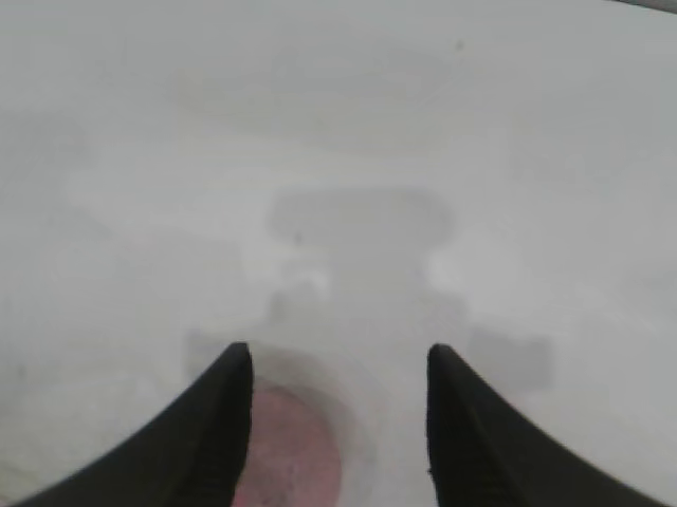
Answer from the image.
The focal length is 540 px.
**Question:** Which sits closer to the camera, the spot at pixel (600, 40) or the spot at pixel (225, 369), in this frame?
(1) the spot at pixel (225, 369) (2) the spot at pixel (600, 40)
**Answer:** 1

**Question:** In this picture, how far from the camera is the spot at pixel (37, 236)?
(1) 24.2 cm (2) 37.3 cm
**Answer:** 1

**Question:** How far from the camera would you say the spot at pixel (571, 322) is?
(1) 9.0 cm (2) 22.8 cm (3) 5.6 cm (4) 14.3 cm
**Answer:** 2

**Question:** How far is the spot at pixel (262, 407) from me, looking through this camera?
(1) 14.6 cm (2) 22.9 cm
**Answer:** 2

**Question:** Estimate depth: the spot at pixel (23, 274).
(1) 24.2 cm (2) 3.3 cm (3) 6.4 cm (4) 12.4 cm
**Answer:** 1

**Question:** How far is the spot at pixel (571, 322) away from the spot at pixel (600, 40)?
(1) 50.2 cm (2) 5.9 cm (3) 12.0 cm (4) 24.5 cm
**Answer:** 3

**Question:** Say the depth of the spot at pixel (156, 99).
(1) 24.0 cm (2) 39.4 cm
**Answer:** 1

